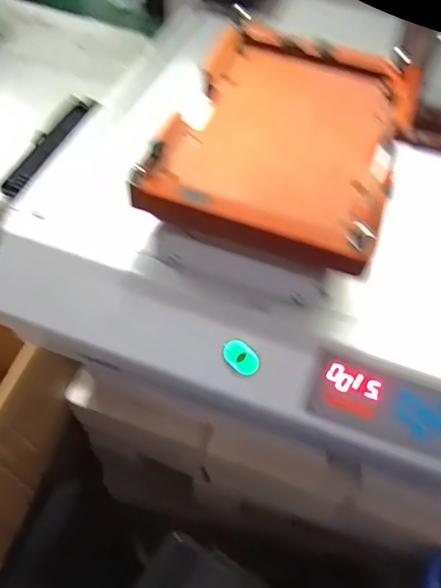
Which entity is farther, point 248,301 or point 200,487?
point 200,487

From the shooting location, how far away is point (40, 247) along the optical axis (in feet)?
1.14

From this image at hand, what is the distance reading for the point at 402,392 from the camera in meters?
0.30

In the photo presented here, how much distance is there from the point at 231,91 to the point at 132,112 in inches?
4.39

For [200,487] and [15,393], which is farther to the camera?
[200,487]

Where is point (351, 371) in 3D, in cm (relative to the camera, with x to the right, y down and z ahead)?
(8.5, 5.0, 30.6)

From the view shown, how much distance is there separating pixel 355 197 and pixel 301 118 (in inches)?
3.60

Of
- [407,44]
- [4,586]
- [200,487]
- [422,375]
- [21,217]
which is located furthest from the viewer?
[200,487]

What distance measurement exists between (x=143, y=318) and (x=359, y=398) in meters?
0.16

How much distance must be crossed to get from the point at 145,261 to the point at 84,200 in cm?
9.0

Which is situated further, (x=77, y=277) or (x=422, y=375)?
(x=77, y=277)

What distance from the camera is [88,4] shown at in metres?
0.94

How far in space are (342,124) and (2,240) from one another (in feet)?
0.87

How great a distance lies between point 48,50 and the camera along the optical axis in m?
0.75

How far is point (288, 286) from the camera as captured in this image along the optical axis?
1.011 feet

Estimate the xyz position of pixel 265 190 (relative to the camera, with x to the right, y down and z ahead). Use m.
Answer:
(0.029, -0.067, 0.305)

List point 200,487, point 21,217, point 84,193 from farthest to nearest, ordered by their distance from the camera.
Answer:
point 200,487 → point 84,193 → point 21,217

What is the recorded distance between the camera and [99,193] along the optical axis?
0.39m

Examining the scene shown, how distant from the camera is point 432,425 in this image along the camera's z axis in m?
0.30

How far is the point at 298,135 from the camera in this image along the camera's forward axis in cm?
34.2

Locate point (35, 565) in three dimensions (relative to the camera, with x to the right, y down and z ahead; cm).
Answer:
(-22.5, 33.0, 56.8)

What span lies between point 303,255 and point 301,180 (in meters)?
0.06

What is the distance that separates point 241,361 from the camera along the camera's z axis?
12.34 inches
